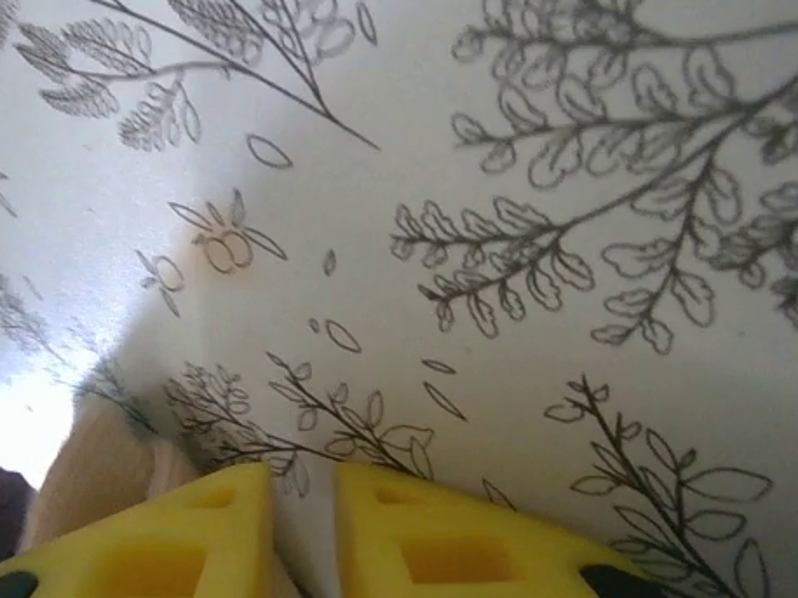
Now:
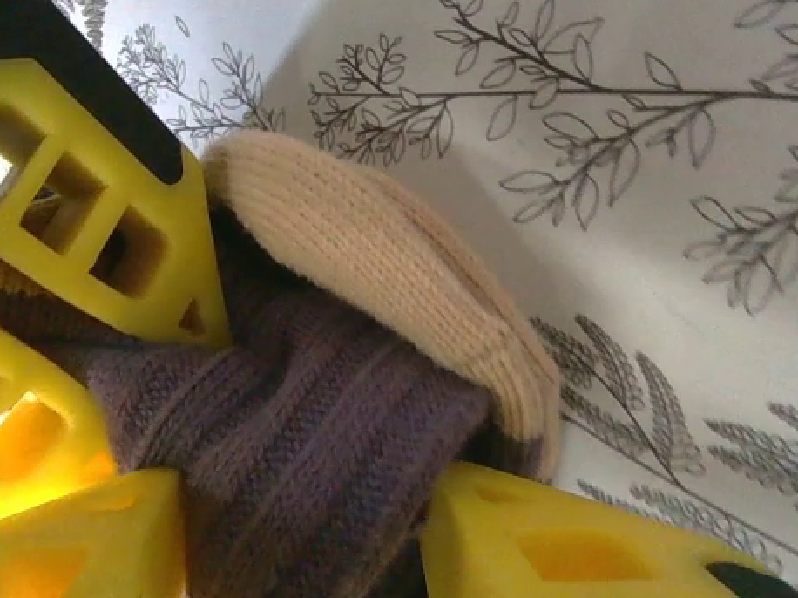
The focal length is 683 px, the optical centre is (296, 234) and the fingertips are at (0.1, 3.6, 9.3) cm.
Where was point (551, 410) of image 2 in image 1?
out of view
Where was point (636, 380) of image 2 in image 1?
out of view
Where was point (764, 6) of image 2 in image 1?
[598, 479]
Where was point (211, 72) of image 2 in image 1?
[72, 340]
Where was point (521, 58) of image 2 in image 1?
[360, 438]
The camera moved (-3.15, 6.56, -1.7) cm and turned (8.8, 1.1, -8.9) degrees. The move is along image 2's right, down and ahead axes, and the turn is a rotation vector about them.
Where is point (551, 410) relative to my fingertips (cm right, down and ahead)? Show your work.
In image 1: out of view, so can't triangulate
Estimated depth ≈ 9.0 cm
Right of the camera = (x − centre x) × depth ÷ focal length = (551 − 296) × 9.0 ÷ 683 = 3.4 cm
Down from the camera = (y − centre y) × depth ÷ focal length = (410 − 234) × 9.0 ÷ 683 = 2.3 cm
Offset = (right, down, depth) − fingertips = (3.4, 2.3, 9.0) − (0.1, 3.6, 9.3) = (3.3, -1.3, -0.3) cm
Between the fingers? maybe
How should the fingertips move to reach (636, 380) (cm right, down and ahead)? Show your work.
In image 1: out of view, so can't triangulate
Estimated depth ≈ 9.6 cm
Right of the camera = (x − centre x) × depth ÷ focal length = (636 − 296) × 9.6 ÷ 683 = 4.8 cm
Down from the camera = (y − centre y) × depth ÷ focal length = (380 − 234) × 9.6 ÷ 683 = 2.1 cm
Offset = (right, down, depth) − fingertips = (4.8, 2.1, 9.6) − (0.1, 3.6, 9.3) = (4.7, -1.5, 0.3) cm
Between the fingers? maybe
